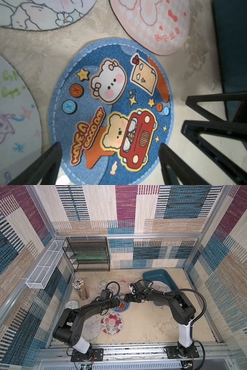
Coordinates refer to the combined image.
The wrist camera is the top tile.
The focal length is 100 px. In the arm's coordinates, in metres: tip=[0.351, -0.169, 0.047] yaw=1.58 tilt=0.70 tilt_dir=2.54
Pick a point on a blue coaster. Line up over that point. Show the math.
Blue coaster: at (110, 109)
Where the gripper would land: (103, 138)
Error right in the picture: about 0.008 m
Error up in the picture: about 0.032 m
Picture right, in the arm's axes = (cos(yaw), sin(yaw)) = (cos(1.58), sin(1.58)) = (-0.009, 1.000)
Picture up, in the arm's axes = (-sin(yaw), cos(yaw)) = (-1.000, -0.009)
Move = error right * picture right + error up * picture up = 0.008 * (-0.009, 1.000) + 0.032 * (-1.000, -0.009) = (-0.032, 0.008) m
Goal = tip + move = (0.351, -0.169) + (-0.032, 0.008) = (0.319, -0.161) m
Distance to move = sqrt((-0.032)^2 + 0.008^2) = 0.033 m
Lined up to begin with (within 0.02 m)? 0.033 >= 0.02, so no
